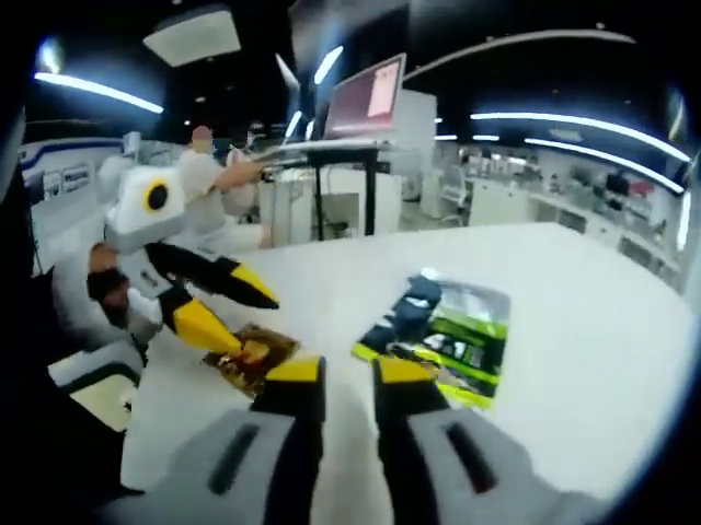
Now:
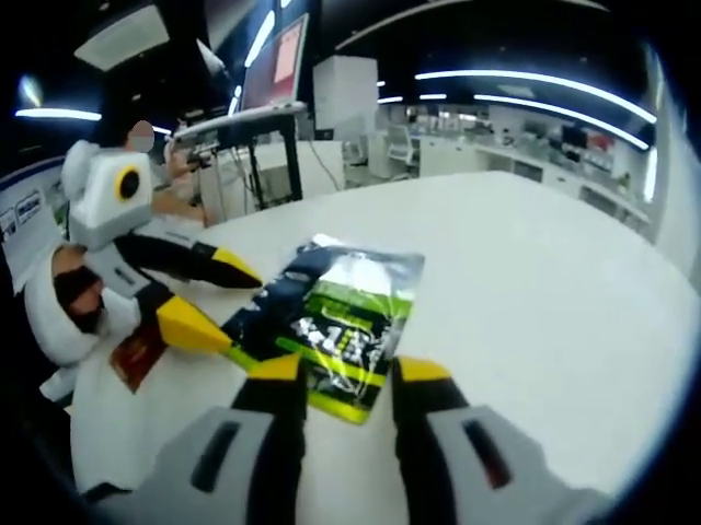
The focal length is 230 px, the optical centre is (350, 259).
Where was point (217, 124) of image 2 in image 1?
[321, 146]
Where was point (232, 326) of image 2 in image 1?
[371, 339]
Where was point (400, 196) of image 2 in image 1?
[478, 242]
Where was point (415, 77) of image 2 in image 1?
[471, 116]
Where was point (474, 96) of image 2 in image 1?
[525, 140]
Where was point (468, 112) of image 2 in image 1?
[518, 155]
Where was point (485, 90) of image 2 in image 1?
[537, 133]
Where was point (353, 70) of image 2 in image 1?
[414, 105]
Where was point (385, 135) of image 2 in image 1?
[440, 174]
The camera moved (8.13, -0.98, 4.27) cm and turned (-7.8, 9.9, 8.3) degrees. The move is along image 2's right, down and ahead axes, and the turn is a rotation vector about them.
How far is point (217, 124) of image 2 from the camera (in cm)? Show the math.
Match in image 1: (321, 146)
Lens distortion: too large to triangulate
Estimated depth ≈ 30.2 cm
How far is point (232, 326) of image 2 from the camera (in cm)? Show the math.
Match in image 1: (371, 339)
Lens distortion: too large to triangulate
Estimated depth ≈ 15.1 cm
